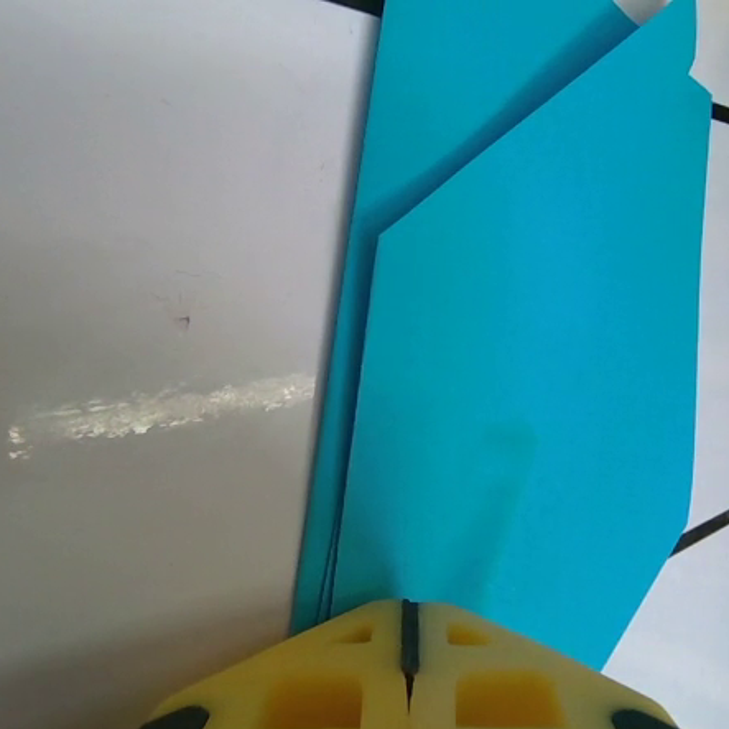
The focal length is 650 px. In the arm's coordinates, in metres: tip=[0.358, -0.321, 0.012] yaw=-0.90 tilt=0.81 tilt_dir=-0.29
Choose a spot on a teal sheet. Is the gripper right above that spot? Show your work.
Teal sheet: pixel (504, 476)
Spot straight below the gripper: (392, 627)
Gap right in the picture ≈ 0.023 m
Gap up in the picture ≈ 0.021 m
Picture right, in the arm's axes = (cos(yaw), sin(yaw)) = (cos(-0.90), sin(-0.90)) = (0.622, -0.783)
Picture up, in the arm's axes = (-sin(yaw), cos(yaw)) = (0.783, 0.622)
Move = gap right × picture right + gap up × picture up = 0.023 × (0.622, -0.783) + 0.021 × (0.783, 0.622) = (0.031, -0.005) m
New position = tip + move = (0.358, -0.321) + (0.031, -0.005) = (0.389, -0.326) m
Length of the move = √(0.031² + (-0.005)²) = 0.031 m
Lined up (within 0.02 m)? 0.031 ≥ 0.02, so no
